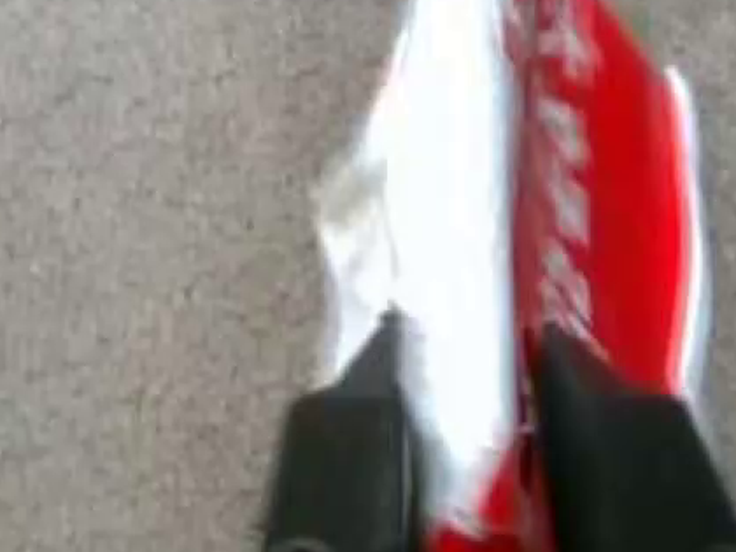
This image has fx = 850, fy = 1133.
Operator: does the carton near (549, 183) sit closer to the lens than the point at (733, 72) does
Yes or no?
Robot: yes
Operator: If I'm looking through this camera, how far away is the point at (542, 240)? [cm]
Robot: 14 cm
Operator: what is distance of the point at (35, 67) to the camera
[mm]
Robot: 191 mm
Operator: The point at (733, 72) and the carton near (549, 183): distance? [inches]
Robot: 4 in
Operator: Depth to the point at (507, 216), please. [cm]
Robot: 13 cm
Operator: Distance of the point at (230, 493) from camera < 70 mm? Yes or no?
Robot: no
